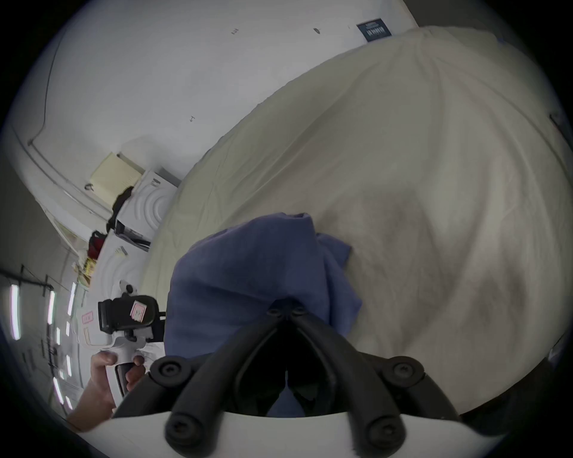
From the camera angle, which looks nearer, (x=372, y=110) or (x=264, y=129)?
(x=372, y=110)

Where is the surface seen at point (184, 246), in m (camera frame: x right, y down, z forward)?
(-0.242, 0.041, 0.354)

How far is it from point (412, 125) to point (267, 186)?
0.194 metres

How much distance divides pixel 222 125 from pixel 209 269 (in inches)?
48.06

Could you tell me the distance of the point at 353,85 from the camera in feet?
0.738

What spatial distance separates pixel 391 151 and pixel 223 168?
0.430m

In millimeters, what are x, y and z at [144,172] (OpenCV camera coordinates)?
(-1419, -570, 1237)

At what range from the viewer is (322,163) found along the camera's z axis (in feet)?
0.583

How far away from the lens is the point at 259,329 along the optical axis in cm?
7.3

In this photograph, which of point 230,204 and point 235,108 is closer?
point 230,204

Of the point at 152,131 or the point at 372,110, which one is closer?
the point at 372,110

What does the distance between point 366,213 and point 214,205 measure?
302 millimetres

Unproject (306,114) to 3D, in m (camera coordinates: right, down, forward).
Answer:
(0.038, -0.214, 0.269)

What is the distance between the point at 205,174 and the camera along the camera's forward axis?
0.599 metres

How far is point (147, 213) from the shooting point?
1014mm

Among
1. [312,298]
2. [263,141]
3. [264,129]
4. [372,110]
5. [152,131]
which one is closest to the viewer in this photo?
[312,298]

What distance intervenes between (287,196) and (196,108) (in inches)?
47.13

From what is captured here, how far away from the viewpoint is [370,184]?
0.419 feet

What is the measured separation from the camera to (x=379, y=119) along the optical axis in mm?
151

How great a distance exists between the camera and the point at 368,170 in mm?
134

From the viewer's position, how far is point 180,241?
15.81 inches

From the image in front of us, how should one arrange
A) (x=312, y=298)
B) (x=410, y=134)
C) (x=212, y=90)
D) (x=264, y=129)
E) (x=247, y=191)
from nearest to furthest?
(x=312, y=298), (x=410, y=134), (x=247, y=191), (x=264, y=129), (x=212, y=90)

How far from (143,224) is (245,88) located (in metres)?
1.169
